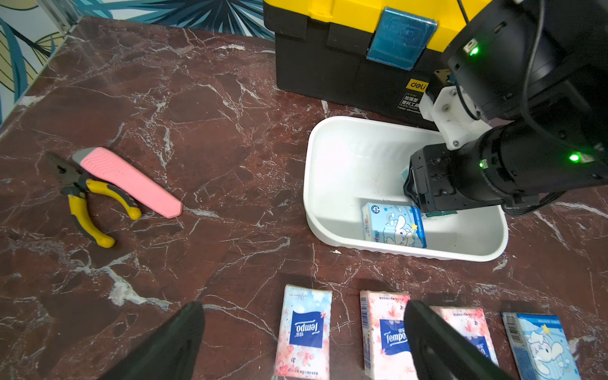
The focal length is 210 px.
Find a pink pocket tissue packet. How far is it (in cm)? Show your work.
Pixel: (302, 349)
Edges: (279, 329), (329, 334)
Apparent span = √((329 - 279)² + (334 - 329)²) = 50 px
True span ≈ 5.0 cm
Distance from the camera = focal length × true span / apparent span = 210 × 5.0 / 50 = 21.0 cm
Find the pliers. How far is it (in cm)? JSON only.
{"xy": [77, 181], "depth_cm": 26.5}
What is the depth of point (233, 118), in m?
0.350
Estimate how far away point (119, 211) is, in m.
0.269
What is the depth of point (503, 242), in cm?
23.6
